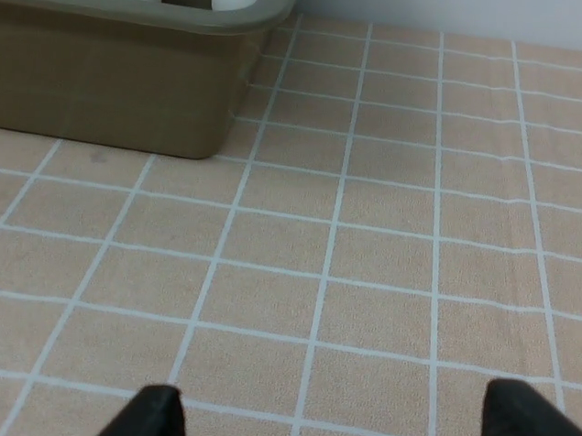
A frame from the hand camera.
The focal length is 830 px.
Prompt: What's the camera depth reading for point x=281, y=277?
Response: 35.3 cm

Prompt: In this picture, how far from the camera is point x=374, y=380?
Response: 30.9 cm

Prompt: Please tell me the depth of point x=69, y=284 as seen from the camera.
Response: 33.9 cm

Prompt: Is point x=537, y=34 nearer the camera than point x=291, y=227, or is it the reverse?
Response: Point x=291, y=227

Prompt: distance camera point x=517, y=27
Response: 56.1 cm

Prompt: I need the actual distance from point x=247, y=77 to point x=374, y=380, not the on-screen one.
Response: 16.4 cm

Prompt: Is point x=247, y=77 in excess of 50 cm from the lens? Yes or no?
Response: No

